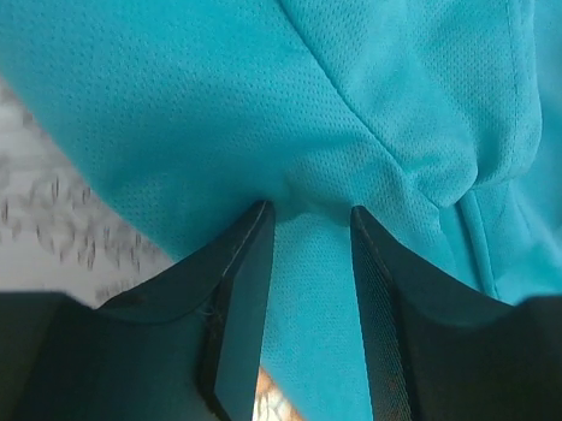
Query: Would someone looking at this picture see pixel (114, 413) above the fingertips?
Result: no
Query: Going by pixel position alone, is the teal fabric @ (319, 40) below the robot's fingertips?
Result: no
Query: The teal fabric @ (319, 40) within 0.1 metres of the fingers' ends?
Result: yes
